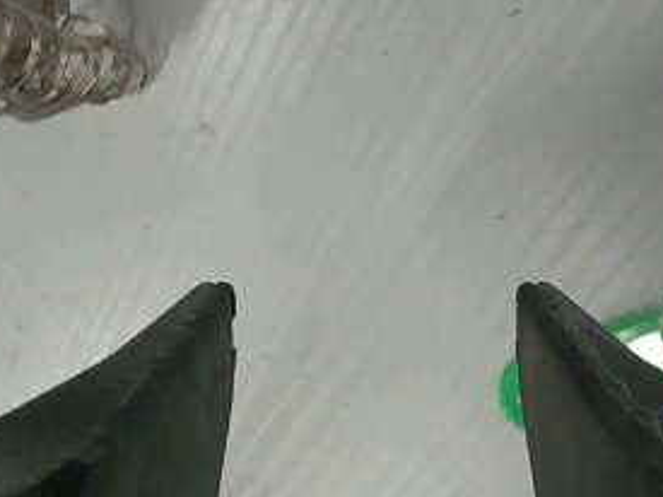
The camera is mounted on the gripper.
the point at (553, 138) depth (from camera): 19.2 cm
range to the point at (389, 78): 19.8 cm
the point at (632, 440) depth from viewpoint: 8.5 cm
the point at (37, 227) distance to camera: 24.4 cm
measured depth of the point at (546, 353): 12.2 cm
